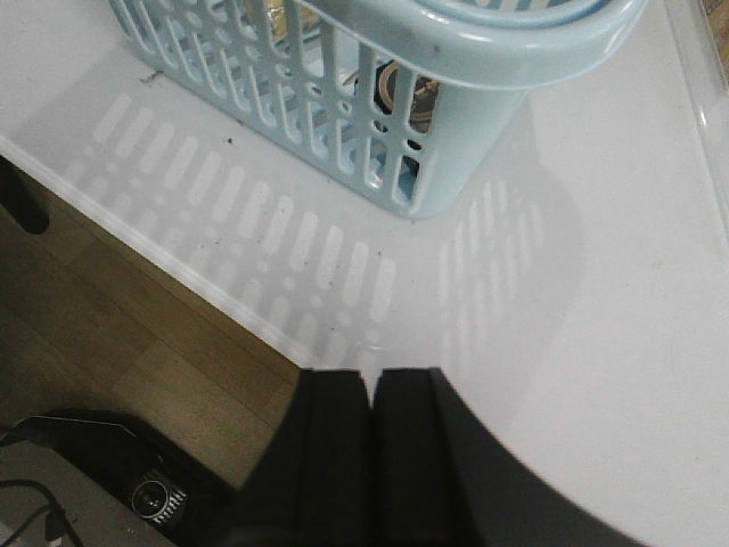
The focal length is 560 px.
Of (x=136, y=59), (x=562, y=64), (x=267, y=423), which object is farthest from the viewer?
(x=267, y=423)

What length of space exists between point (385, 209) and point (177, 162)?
0.457ft

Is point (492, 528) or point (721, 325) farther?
point (721, 325)

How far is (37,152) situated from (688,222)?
0.430 m

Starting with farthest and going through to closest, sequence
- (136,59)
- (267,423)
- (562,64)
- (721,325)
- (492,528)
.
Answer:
(267,423)
(136,59)
(721,325)
(562,64)
(492,528)

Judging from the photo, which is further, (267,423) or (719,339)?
(267,423)

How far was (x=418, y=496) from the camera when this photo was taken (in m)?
0.079

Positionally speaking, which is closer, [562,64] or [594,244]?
[562,64]

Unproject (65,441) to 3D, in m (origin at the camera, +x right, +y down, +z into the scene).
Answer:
(-0.465, 0.286, 0.892)

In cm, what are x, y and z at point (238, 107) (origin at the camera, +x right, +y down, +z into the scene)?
(-7.8, -9.7, 35.7)

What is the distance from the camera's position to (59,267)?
117.2 cm

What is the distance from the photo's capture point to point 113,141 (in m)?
0.370

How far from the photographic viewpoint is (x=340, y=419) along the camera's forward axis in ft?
0.313

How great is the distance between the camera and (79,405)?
1064mm

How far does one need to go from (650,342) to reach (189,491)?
2.670 feet

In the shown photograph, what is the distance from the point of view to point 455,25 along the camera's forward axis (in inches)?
7.00

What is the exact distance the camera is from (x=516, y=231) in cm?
36.7

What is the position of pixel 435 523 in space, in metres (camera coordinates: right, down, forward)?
(0.010, 0.035, 0.075)

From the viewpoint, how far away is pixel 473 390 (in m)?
0.324

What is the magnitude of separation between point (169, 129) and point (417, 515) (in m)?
0.352

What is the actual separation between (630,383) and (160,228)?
0.298 meters

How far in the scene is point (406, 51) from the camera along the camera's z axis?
18.7 centimetres

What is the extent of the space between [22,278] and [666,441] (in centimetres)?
120.5
